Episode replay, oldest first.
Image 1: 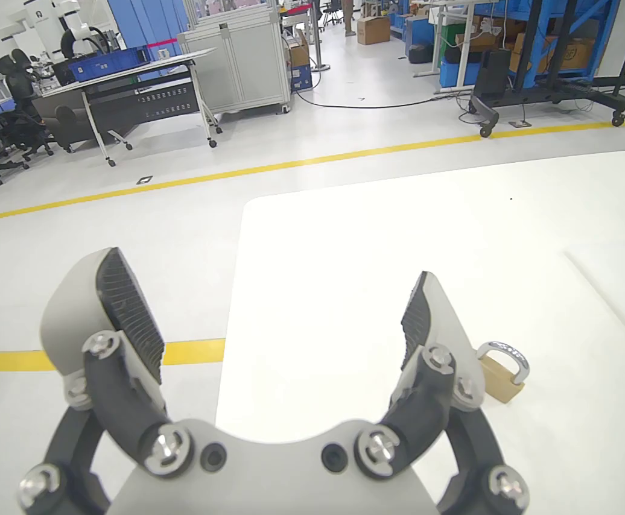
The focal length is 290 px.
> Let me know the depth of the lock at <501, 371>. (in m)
0.25
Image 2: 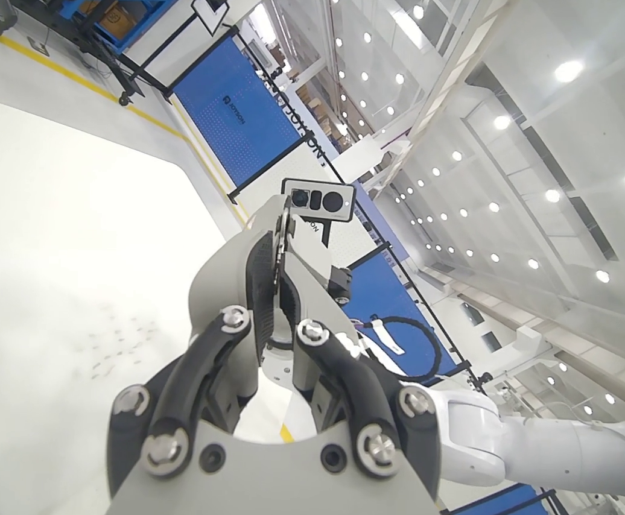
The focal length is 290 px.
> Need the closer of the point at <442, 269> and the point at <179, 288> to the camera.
point at <179, 288>
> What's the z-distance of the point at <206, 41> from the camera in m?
2.94
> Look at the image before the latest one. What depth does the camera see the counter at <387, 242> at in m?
0.41
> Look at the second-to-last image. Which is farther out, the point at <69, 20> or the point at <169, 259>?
point at <69, 20>
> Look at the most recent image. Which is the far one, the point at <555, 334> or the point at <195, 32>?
point at <555, 334>
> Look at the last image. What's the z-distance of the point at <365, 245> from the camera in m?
3.08
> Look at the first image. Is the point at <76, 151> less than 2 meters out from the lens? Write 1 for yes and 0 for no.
0
